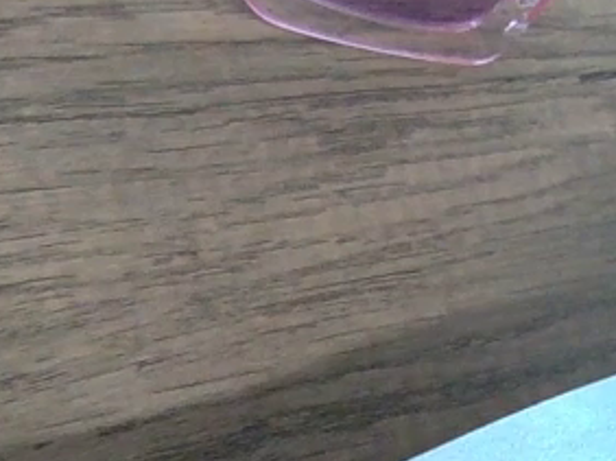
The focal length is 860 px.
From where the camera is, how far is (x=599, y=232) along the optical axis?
0.198 metres

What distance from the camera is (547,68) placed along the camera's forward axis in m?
0.211

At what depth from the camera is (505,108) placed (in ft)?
0.661

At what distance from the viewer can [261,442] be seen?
0.147 m

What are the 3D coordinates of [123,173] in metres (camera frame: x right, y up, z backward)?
(-0.034, 0.010, -0.157)

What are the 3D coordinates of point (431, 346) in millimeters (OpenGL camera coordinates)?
(24, -23, -169)

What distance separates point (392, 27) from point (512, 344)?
2.77 inches

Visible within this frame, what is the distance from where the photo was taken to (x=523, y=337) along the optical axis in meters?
0.179

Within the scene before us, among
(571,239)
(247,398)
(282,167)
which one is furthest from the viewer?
(571,239)

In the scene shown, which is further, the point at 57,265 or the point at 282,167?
the point at 282,167

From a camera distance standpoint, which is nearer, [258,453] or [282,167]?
[258,453]

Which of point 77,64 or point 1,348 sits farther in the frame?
point 77,64

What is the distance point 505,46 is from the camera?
199 mm

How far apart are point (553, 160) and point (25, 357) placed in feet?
0.408

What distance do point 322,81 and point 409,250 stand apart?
0.040 m

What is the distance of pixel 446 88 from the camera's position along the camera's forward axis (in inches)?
7.75

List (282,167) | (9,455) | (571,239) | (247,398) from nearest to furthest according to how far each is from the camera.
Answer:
(9,455)
(247,398)
(282,167)
(571,239)

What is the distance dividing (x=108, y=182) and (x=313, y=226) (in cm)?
4.1

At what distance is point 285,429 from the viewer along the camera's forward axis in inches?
5.91

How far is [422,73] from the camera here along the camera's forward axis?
19.6 cm

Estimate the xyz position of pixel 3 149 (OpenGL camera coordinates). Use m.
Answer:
(-0.054, 0.015, -0.150)

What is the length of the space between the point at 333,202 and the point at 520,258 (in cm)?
4.3

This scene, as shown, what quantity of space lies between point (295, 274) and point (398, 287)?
0.022 m
